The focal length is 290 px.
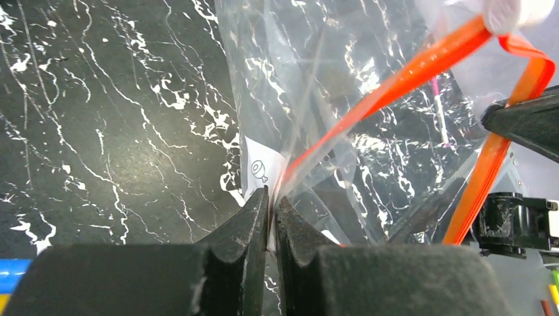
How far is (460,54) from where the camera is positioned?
15.8cm

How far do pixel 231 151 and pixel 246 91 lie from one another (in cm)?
7.9

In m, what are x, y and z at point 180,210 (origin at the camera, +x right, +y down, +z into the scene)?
(-0.105, 0.056, 0.318)

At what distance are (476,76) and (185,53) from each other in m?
0.576

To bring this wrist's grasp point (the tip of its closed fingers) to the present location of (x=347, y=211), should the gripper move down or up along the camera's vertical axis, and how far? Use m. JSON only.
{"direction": "down", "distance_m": 0.055}

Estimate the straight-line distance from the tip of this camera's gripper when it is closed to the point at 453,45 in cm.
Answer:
13.2

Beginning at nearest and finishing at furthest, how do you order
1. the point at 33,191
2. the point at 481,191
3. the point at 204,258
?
the point at 204,258 → the point at 481,191 → the point at 33,191

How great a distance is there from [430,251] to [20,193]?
341 millimetres

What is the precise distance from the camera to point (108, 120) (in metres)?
0.301

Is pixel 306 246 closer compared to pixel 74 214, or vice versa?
pixel 306 246

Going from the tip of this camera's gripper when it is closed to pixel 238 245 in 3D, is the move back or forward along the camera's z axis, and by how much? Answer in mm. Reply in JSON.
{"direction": "back", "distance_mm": 71}

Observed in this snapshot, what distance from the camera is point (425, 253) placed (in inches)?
1.32

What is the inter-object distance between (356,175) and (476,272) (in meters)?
0.409

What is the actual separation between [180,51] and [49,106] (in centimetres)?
15.1

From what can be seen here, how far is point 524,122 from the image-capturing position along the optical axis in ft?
0.512

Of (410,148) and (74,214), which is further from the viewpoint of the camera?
(410,148)

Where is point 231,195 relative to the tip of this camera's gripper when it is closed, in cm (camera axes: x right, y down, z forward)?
(-5.1, 2.3, 19.7)

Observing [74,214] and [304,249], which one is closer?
[304,249]

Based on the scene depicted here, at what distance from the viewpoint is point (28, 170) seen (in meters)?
0.265

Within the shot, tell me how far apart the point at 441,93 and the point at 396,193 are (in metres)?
0.245

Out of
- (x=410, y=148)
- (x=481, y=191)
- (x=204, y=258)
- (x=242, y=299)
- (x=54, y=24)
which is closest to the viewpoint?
(x=204, y=258)

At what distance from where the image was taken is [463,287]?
31 mm

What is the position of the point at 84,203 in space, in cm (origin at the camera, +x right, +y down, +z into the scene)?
(-18.9, 4.2, 28.1)

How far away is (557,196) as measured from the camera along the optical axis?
59.7 centimetres

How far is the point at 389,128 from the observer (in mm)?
476

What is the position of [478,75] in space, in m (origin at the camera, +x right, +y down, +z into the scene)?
(0.419, -0.176, 0.578)

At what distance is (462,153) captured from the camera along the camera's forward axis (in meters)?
0.557
